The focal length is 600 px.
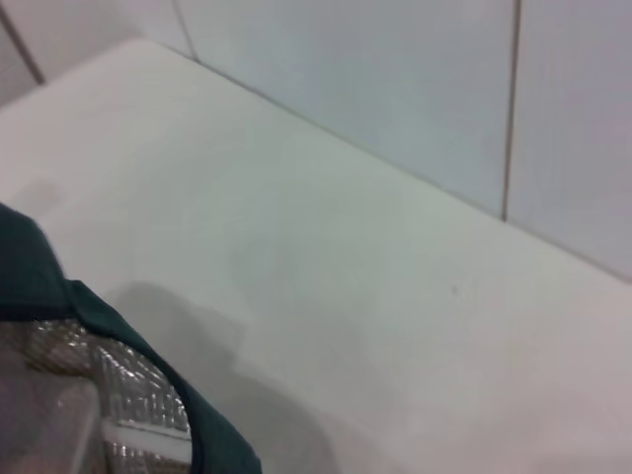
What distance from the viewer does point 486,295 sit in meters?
0.369

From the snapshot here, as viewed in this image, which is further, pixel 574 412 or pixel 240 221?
pixel 240 221

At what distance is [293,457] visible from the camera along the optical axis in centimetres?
32.4

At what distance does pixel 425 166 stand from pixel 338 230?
7.6 cm

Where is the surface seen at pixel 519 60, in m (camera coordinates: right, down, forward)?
(0.098, -0.089, 0.301)

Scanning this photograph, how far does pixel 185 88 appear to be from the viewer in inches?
22.40

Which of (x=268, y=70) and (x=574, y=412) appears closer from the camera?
(x=574, y=412)

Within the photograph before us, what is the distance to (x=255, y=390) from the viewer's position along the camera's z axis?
35.4 cm

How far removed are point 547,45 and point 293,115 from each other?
0.254m

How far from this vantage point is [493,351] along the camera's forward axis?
343 mm

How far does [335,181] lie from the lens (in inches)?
18.05

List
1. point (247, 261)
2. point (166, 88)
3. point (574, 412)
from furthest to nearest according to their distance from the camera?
1. point (166, 88)
2. point (247, 261)
3. point (574, 412)

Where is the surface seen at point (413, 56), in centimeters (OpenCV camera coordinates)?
(5.3, -10.6, 34.9)

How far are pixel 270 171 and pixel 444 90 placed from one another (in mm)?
175

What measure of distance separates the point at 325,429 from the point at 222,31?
319 mm

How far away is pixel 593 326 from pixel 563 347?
0.023 m

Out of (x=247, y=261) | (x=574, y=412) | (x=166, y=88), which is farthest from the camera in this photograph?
(x=166, y=88)

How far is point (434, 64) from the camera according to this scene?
1.123ft

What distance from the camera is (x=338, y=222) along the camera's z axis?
1.416 feet

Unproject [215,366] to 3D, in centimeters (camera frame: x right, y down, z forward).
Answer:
(-6.6, 7.9, 36.9)

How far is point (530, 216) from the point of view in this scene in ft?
1.245

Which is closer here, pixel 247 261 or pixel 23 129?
pixel 247 261

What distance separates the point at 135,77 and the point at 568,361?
48.3 cm
